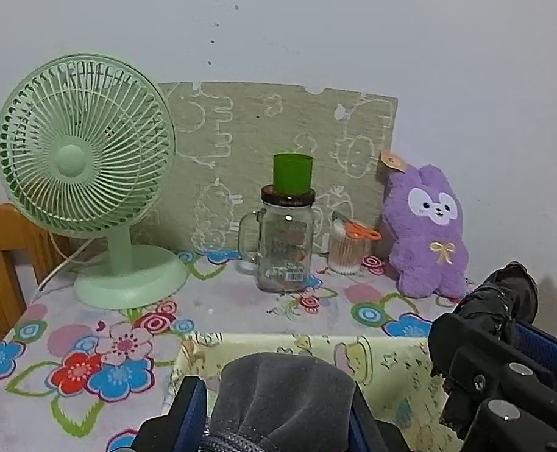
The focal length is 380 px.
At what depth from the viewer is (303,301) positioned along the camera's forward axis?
496mm

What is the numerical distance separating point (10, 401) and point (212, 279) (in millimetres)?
327

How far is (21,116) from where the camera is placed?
1.042ft

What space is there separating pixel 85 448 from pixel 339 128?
545mm

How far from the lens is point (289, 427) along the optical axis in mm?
89

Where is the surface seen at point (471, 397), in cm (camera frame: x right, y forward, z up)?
(6.0, 9.5, -5.0)

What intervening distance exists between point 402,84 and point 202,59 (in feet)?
1.034

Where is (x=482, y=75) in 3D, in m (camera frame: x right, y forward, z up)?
(0.358, 0.561, 0.282)

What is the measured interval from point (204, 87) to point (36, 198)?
0.984 feet

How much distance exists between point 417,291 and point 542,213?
41.5 centimetres

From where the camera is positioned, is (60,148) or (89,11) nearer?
(60,148)

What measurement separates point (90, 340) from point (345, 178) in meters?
0.451

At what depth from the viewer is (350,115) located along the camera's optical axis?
0.575 metres

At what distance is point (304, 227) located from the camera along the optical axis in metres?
0.484

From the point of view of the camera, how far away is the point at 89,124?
0.332m

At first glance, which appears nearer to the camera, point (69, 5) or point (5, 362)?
point (5, 362)

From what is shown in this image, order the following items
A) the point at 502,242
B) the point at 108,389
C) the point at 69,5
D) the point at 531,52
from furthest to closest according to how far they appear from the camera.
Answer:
1. the point at 502,242
2. the point at 531,52
3. the point at 69,5
4. the point at 108,389

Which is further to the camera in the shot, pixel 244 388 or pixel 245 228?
pixel 245 228

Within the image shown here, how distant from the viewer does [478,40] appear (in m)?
0.538

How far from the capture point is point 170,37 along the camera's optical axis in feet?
1.664

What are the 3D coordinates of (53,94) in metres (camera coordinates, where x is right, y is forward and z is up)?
(-0.223, 0.316, 0.144)

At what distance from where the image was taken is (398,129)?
58.8 cm

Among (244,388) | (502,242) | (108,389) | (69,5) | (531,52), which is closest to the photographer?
(244,388)
